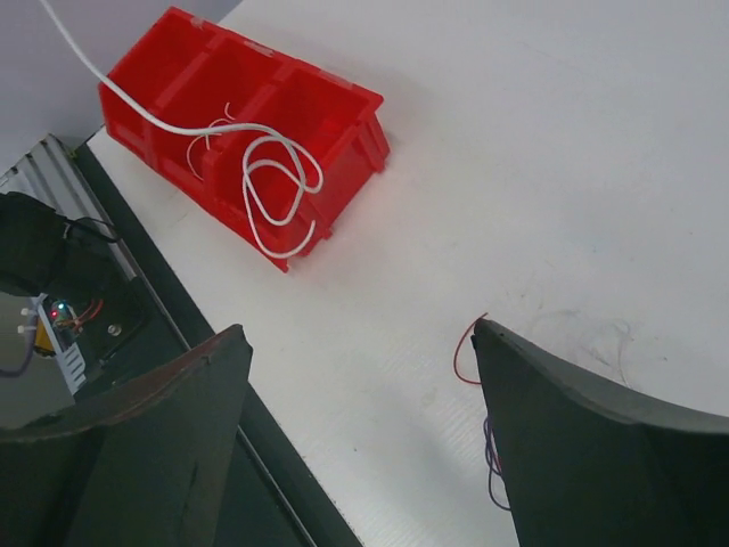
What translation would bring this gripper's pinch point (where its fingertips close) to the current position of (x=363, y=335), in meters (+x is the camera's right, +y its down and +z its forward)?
(0.000, 0.033, 0.254)

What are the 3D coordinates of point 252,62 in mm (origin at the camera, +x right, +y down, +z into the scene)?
(-126, -242, 490)

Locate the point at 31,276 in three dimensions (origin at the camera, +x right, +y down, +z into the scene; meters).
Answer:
(-0.312, -0.003, 0.410)

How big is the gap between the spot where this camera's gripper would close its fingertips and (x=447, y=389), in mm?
237

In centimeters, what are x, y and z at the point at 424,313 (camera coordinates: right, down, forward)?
(5.2, 3.0, 39.4)

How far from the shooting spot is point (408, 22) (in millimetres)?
532

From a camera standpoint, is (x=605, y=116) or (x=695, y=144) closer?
(x=695, y=144)

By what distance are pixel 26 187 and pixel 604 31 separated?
0.774 m

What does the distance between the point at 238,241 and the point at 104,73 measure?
16.22 inches

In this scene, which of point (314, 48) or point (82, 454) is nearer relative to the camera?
point (82, 454)

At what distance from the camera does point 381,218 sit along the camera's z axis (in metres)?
0.443

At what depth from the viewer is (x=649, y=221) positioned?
0.364 meters

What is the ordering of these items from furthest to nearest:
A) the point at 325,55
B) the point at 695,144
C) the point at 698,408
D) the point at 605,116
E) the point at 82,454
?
the point at 325,55 > the point at 605,116 > the point at 695,144 > the point at 698,408 > the point at 82,454

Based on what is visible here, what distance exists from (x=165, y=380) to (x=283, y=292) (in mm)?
353

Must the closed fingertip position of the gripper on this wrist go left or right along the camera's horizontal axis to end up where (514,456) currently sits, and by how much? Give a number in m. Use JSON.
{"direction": "right", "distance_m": 0.039}

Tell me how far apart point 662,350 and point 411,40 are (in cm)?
41.9

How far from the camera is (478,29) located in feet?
1.623

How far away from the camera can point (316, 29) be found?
0.579 meters

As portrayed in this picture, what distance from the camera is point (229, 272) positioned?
0.477m

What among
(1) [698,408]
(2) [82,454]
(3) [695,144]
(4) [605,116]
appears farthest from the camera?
(4) [605,116]

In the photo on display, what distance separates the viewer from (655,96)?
40.2cm

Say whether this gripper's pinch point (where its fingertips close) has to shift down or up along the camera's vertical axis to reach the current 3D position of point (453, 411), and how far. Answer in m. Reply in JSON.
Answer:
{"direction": "down", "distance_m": 0.089}

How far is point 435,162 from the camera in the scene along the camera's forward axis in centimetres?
44.7

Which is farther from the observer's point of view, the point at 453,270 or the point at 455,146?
the point at 455,146

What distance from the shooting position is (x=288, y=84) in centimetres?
44.8

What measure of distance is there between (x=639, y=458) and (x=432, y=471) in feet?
1.020

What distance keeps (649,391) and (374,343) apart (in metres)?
0.215
